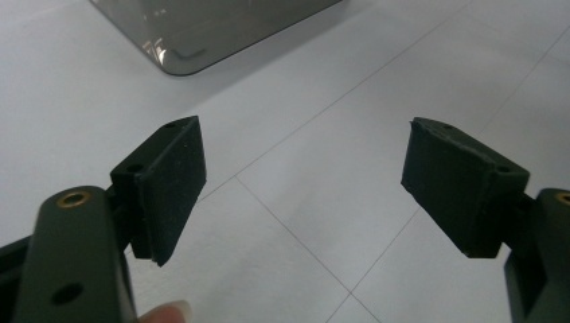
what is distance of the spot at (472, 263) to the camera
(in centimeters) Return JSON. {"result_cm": 16.2}
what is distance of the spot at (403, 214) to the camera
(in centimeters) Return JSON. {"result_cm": 17.6}
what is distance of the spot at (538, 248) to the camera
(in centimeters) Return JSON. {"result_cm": 6.3}
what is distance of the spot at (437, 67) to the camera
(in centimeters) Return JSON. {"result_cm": 25.7}
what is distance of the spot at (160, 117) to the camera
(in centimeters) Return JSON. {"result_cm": 20.2}
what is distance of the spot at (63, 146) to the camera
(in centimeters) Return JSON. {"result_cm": 18.3}
